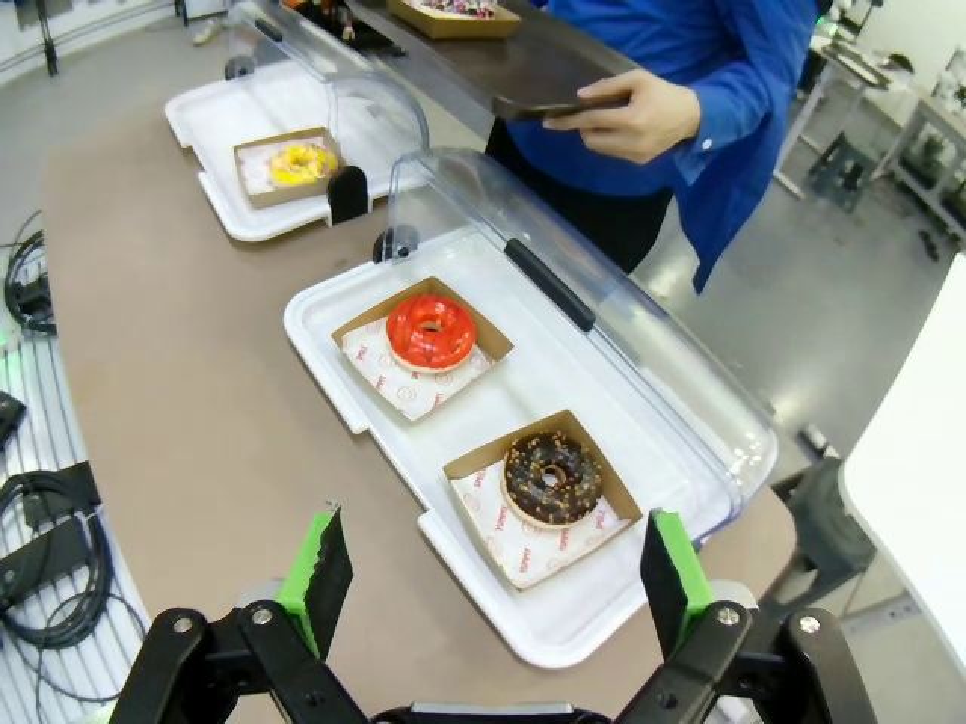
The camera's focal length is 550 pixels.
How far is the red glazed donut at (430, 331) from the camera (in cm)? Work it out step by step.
Physical size: about 8.7 cm
Opposite edges: (391, 346), (471, 320)
Size in the image = sqrt((471 - 391)^2 + (346 - 320)^2) = 84 px
Depth = focal length * physical size / size in the image = 550 * 8.7 / 84 = 57.0 cm
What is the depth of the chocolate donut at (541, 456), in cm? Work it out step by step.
Physical size: about 9.1 cm
Opposite edges: (504, 478), (601, 478)
Size in the image = 601 - 504 = 97 px
Depth = focal length * physical size / size in the image = 550 * 9.1 / 97 = 51.6 cm
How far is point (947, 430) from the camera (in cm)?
67.9
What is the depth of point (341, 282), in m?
0.582
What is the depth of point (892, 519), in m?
0.574
